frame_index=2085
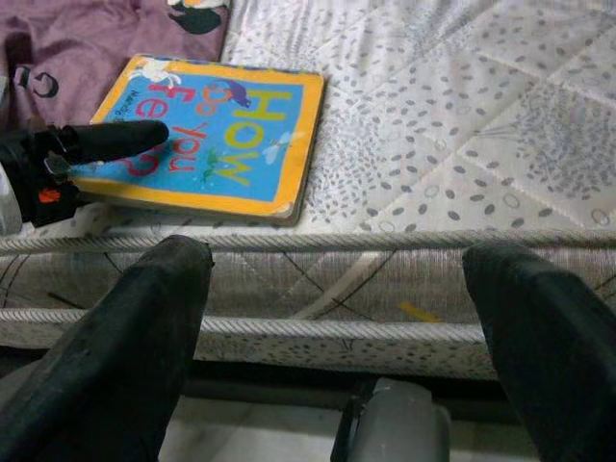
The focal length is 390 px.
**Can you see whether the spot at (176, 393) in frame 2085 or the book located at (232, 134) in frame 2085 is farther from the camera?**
book located at (232, 134) in frame 2085

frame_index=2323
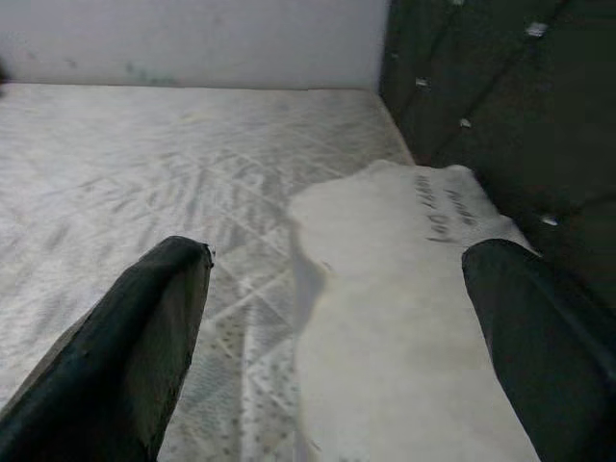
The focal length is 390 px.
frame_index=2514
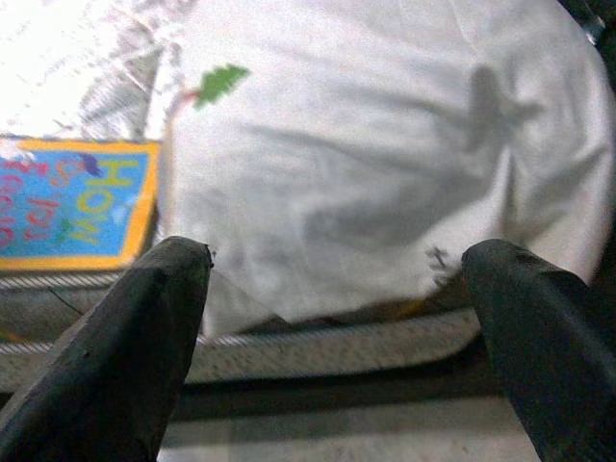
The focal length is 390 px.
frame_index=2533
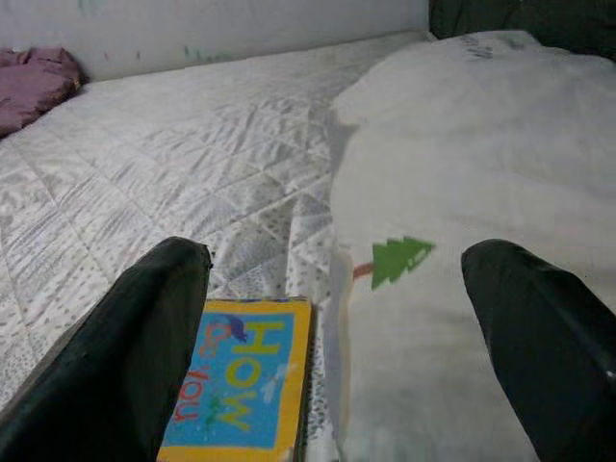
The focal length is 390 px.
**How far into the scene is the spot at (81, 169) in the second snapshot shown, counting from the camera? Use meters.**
0.90

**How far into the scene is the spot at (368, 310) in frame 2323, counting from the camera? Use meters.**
0.40

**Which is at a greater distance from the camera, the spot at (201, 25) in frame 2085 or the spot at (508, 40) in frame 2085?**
spot at (201, 25) in frame 2085

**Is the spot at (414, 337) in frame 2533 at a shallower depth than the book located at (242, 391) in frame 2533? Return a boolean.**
true

